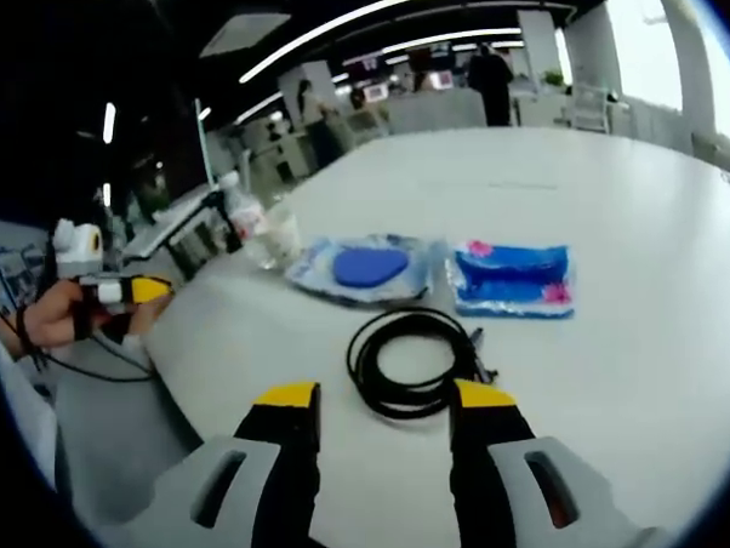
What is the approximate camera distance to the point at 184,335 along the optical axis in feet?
1.18

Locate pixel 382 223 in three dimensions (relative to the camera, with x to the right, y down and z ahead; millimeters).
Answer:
(29, -85, 425)

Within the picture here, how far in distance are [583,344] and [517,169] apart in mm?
434

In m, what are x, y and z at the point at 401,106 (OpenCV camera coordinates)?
(0.166, -0.788, 1.011)

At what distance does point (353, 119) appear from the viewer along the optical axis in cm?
273.1

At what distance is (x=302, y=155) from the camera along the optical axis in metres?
3.78

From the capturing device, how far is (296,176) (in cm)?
403.4

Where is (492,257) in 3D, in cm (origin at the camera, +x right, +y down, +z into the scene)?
(14.0, -1.8, 25.7)

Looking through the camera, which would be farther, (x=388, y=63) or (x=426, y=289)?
(x=388, y=63)

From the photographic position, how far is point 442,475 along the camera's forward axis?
0.436ft

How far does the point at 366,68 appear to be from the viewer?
107.48 inches

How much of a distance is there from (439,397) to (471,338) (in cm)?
5.9

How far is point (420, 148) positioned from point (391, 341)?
0.72 m

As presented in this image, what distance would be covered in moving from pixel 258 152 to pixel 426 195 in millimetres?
4424

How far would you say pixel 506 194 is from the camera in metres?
0.39

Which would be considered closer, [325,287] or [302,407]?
[302,407]

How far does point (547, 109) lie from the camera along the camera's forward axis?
1.94 meters

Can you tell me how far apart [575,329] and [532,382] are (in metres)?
0.07

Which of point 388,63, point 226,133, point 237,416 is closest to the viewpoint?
point 237,416

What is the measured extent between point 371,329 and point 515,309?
0.478 ft

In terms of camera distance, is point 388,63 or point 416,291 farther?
point 388,63

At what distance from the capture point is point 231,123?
12.190 feet

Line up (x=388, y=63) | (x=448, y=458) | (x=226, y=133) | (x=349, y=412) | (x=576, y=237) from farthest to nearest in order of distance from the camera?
(x=226, y=133), (x=388, y=63), (x=576, y=237), (x=349, y=412), (x=448, y=458)
